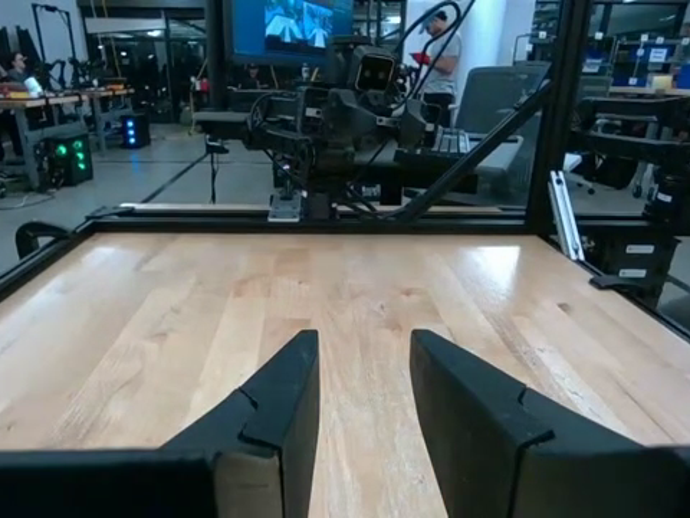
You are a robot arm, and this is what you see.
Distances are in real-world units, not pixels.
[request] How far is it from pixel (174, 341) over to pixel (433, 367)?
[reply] Estimated: 39.2 cm.
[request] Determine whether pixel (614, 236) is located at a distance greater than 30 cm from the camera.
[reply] Yes.
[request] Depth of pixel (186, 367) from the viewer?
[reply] That's 39.5 cm.
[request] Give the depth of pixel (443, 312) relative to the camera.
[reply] Roughly 50.7 cm.
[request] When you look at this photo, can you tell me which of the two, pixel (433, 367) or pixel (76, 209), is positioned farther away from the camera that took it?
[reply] Probably pixel (76, 209).
